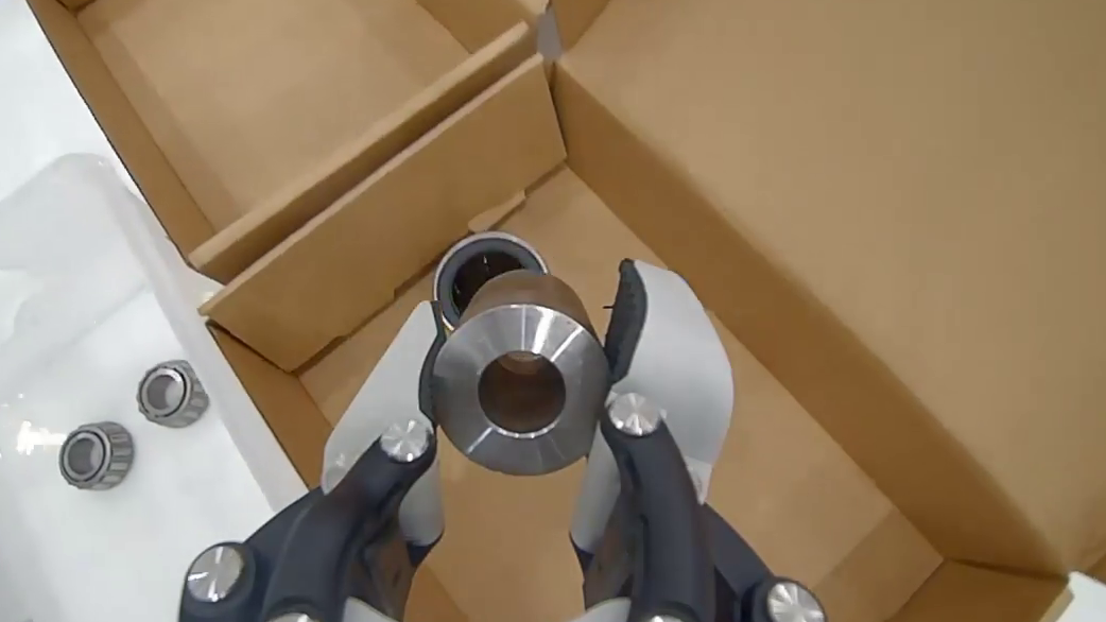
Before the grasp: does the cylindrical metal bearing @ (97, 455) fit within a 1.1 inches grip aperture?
no

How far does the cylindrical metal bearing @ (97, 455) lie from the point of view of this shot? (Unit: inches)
11.1 inches

